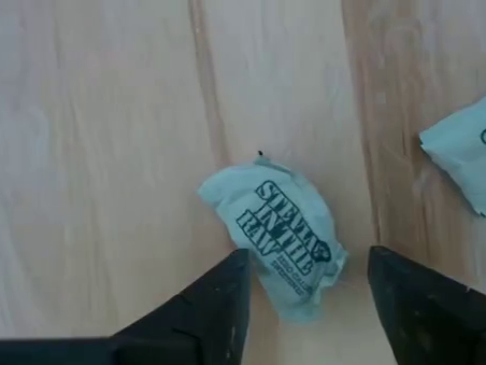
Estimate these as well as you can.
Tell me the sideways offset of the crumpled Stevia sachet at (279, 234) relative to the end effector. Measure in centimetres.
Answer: left: 0.9cm
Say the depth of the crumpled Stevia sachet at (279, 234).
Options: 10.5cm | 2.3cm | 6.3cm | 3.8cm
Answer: 10.5cm
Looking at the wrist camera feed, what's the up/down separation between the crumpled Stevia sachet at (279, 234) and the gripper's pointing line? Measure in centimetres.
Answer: up: 0.9cm
